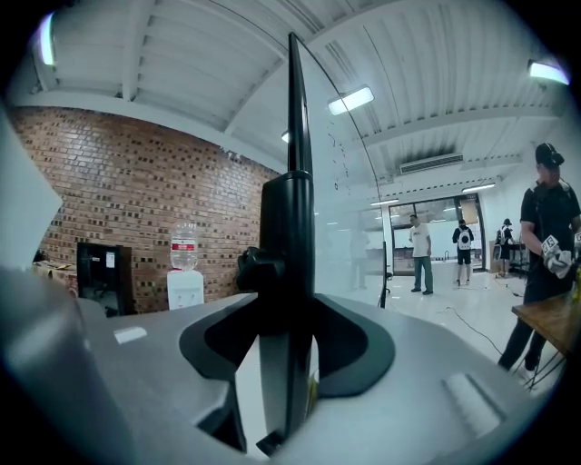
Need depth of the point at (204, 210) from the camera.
Approximately 136.2 cm.

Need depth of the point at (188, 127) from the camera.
Approximately 120.4 cm.

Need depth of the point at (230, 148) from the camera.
Approximately 161.4 cm.

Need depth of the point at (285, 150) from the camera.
Approximately 219.5 cm.

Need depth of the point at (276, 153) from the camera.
Approximately 224.1 cm.

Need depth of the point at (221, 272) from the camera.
Approximately 143.2 cm.

